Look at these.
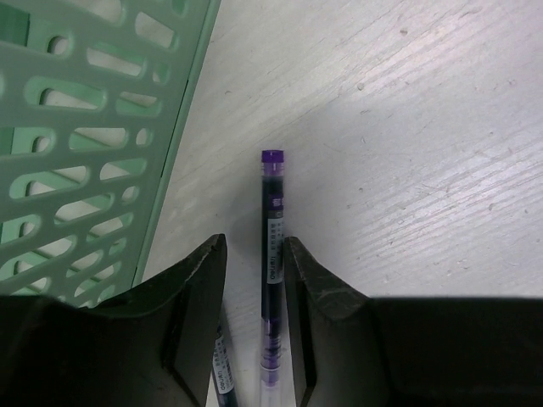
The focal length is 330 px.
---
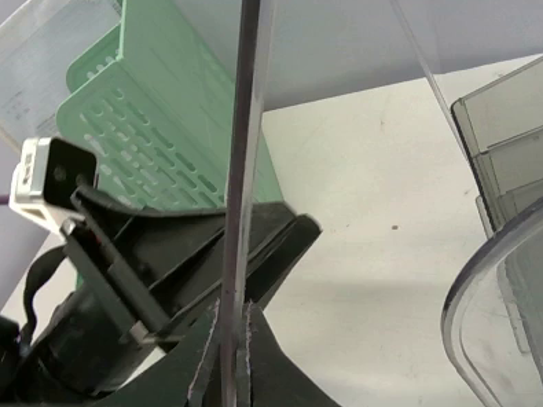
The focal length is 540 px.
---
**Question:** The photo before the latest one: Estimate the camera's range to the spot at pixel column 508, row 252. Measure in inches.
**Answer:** approx. 5.2 in

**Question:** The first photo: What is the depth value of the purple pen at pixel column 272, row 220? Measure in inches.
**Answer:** approx. 5.6 in

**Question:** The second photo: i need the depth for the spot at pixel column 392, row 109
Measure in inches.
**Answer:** approx. 25.6 in

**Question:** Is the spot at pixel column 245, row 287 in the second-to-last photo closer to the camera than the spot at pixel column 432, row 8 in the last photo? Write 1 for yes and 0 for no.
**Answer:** 1

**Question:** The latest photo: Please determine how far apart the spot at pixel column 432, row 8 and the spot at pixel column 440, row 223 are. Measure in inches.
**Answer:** approx. 9.9 in

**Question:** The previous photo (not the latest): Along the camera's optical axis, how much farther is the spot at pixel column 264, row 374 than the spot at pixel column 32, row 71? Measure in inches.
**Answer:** approx. 3.8 in

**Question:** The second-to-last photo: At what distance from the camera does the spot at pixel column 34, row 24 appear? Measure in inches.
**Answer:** approx. 5.7 in

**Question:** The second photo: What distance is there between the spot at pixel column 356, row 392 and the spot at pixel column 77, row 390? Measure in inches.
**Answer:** approx. 9.5 in

